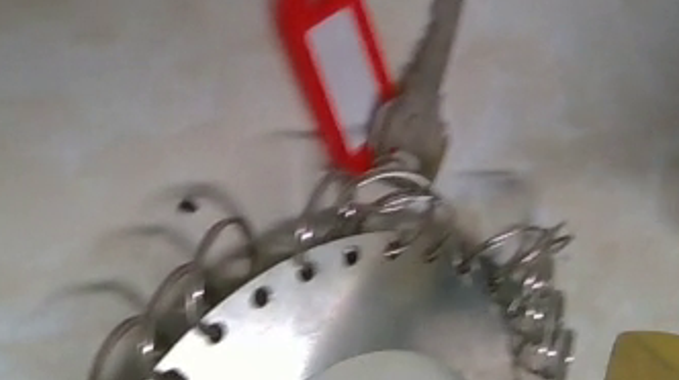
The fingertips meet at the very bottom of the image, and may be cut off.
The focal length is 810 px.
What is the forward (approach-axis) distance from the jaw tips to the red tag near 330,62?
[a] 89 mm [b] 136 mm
a
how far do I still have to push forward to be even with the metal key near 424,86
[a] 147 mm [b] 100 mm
b
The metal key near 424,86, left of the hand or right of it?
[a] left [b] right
b
